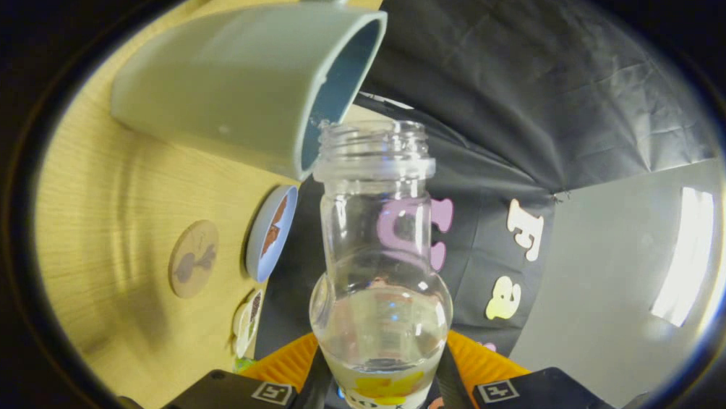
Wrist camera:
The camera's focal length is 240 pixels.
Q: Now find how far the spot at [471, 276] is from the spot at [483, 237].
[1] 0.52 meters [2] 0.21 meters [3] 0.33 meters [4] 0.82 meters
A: 2
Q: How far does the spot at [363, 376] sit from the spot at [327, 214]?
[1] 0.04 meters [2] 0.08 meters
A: 2
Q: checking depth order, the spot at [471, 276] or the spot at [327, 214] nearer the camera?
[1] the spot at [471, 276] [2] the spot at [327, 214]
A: 2
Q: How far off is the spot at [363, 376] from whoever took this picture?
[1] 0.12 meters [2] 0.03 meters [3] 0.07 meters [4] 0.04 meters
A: 3
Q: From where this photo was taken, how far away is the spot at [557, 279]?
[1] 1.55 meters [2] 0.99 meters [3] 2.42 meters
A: 2
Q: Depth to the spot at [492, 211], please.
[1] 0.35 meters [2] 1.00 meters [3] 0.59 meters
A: 2
